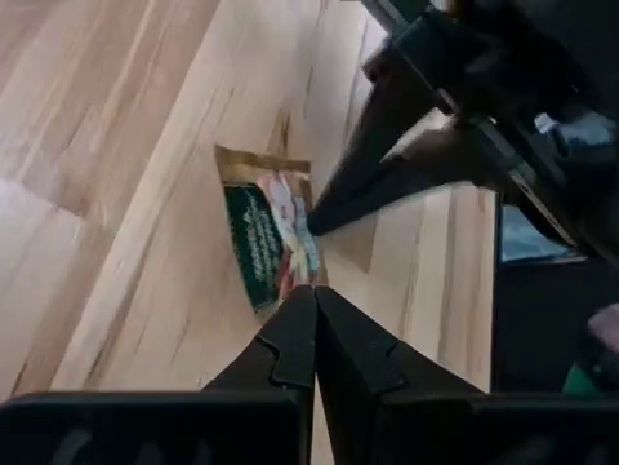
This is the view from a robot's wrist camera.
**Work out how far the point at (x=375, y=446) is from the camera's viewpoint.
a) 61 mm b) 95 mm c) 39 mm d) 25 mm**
a)

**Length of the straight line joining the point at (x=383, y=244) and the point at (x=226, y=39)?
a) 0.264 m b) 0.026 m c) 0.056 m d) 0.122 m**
d)

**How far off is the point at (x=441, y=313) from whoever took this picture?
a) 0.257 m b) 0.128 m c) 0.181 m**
a)

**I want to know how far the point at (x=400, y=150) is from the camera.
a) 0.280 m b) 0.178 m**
b)

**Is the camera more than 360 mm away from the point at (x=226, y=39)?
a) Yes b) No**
b)

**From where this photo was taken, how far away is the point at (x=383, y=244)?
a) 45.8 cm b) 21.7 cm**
b)

